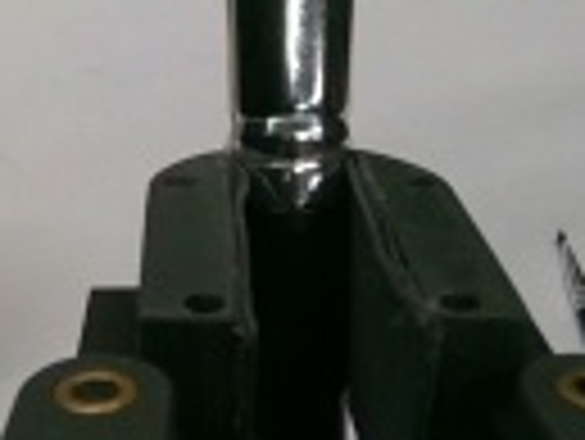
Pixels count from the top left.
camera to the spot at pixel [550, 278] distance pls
~327 millimetres

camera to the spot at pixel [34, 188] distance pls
~338 millimetres

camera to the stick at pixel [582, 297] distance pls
~320 millimetres

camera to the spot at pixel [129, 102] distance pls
~381 millimetres

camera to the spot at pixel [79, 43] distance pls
~410 millimetres

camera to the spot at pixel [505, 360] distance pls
~76 millimetres

